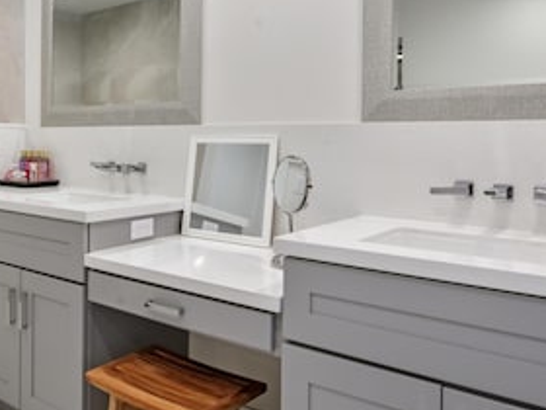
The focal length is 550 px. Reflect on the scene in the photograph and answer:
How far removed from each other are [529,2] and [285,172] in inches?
32.2

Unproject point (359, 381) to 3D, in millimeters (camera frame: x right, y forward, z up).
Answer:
(180, 1310, -385)

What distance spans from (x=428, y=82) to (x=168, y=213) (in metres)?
1.06

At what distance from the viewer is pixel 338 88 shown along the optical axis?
6.13 feet

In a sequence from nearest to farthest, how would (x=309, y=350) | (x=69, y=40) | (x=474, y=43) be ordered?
(x=309, y=350) → (x=474, y=43) → (x=69, y=40)

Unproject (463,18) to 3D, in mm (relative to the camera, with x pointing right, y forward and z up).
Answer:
(546, 1683, 555)

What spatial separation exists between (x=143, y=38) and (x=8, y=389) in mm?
1518

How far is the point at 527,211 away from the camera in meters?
1.64

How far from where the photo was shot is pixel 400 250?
49.8 inches

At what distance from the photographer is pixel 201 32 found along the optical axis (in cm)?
213

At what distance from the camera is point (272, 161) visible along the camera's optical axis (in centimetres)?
200

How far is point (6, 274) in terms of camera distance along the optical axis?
6.71 feet

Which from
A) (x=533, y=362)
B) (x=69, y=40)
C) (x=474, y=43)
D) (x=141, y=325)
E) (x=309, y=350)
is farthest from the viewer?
(x=69, y=40)

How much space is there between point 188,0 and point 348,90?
2.56ft

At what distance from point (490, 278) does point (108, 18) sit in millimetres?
2006

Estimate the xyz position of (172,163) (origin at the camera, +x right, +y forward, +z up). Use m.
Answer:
(-0.43, 2.25, 0.18)

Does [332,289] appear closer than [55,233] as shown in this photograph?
Yes

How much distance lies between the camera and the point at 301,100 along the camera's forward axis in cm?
194

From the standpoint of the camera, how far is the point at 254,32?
6.60 ft

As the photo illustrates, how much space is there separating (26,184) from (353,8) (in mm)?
1691

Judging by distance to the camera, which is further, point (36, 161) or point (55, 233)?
point (36, 161)

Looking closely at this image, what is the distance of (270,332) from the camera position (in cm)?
144

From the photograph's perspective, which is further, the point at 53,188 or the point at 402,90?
the point at 53,188
